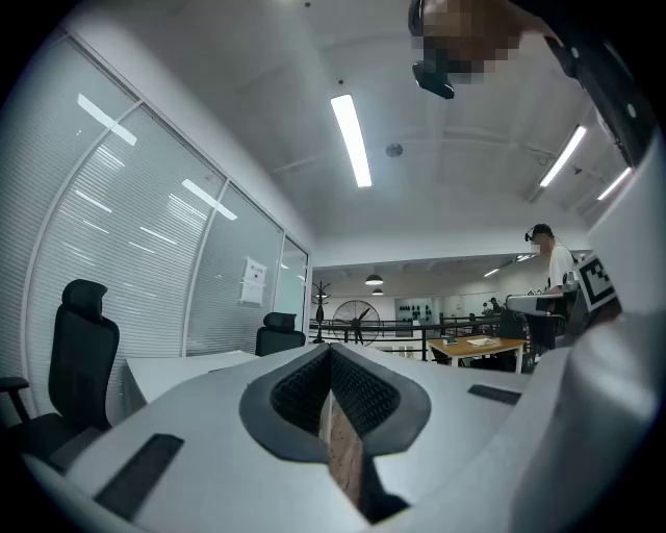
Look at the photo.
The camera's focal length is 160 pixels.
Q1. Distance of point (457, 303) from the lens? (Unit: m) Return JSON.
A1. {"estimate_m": 4.77}

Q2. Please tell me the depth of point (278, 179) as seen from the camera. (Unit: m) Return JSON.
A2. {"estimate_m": 2.08}

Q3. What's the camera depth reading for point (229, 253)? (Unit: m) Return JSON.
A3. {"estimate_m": 1.33}

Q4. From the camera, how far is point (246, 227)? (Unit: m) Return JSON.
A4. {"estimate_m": 1.54}

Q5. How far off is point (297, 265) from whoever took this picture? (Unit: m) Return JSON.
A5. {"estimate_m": 2.65}

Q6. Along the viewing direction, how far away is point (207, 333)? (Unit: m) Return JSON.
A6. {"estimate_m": 1.04}

